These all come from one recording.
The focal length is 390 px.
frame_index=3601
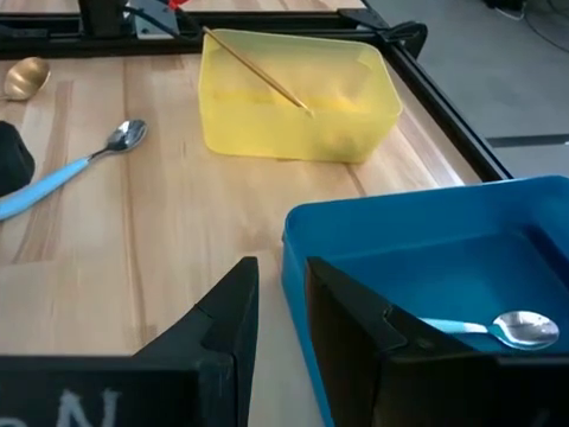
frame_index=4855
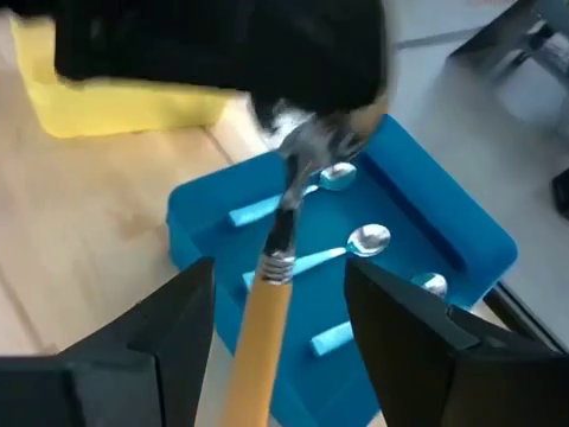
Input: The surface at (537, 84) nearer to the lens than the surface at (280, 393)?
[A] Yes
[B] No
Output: B
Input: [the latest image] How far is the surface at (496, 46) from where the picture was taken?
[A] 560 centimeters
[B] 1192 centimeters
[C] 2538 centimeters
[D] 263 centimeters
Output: D
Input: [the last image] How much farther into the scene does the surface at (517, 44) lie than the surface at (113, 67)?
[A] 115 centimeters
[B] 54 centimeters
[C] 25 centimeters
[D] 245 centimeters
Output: D
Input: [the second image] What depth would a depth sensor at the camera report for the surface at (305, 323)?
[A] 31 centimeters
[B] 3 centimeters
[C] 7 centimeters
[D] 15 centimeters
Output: A
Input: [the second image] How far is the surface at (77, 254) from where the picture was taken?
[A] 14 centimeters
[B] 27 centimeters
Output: B
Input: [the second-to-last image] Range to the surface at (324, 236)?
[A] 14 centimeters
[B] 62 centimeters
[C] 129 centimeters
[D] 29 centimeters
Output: D
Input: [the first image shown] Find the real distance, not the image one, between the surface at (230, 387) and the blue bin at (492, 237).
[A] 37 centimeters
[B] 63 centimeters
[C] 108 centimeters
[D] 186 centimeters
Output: A
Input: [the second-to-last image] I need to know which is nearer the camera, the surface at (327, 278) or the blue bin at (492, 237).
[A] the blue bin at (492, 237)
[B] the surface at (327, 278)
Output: B
